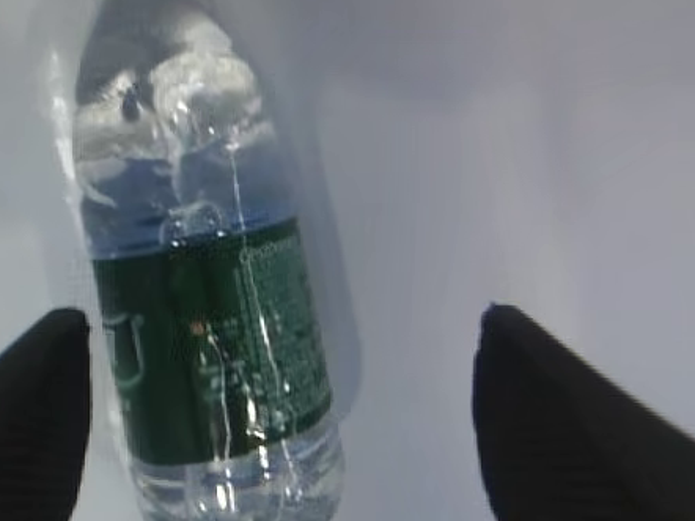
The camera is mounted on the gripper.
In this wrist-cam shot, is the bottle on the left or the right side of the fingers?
left
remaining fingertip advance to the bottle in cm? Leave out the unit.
9
